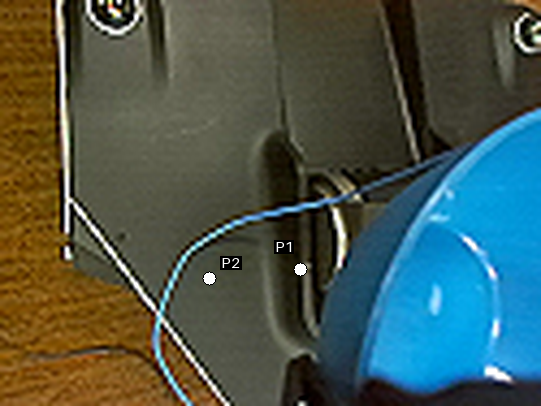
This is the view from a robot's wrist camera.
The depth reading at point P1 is 15.7 inches.
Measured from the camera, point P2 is 15.2 inches away.
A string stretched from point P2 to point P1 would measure 3.6 inches.
